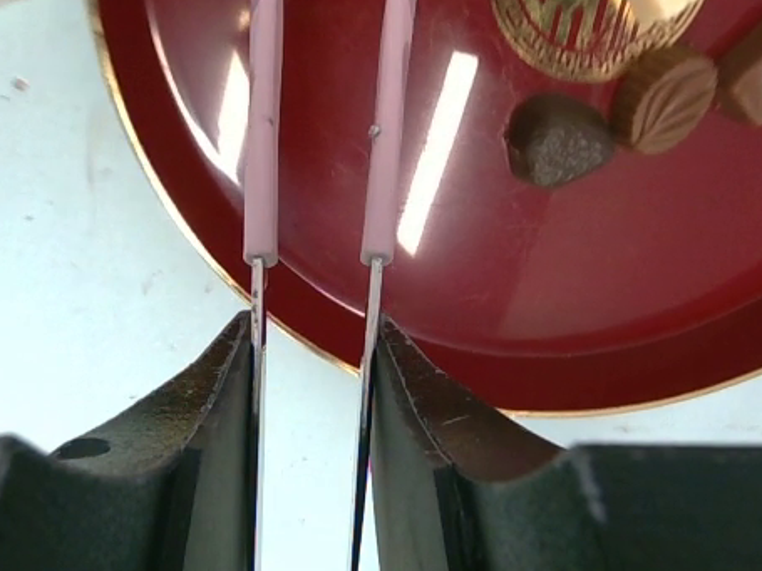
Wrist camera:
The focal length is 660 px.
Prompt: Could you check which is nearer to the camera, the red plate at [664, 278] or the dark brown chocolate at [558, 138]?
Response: The dark brown chocolate is closer.

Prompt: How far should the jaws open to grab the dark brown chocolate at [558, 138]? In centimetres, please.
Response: It measures about 3.0 cm.

